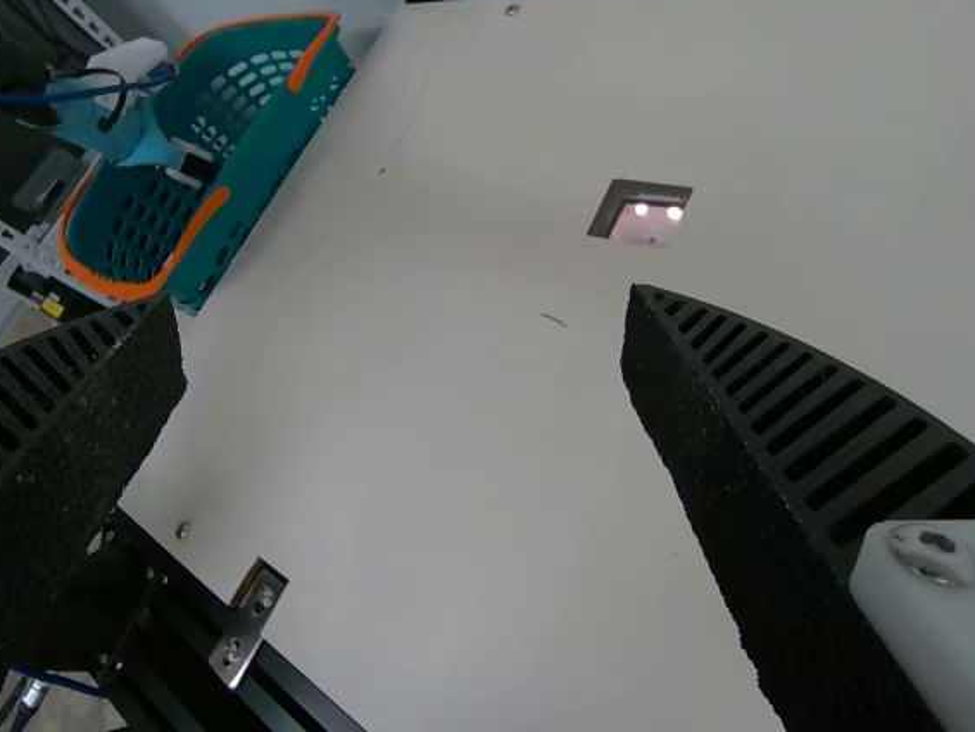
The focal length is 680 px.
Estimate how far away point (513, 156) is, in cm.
56.1
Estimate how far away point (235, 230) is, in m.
0.674
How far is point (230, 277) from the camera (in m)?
0.673
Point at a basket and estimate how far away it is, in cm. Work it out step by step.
Position in the image: (116, 244)
Edge pixels: (108, 294), (293, 15)
Apparent size = sqrt((293 - 108)^2 + (294 - 15)^2) = 335 px
Real size ≈ 38.5 cm
Depth = focal length * real size / apparent size = 680 * 38.5 / 335 = 78.1 cm
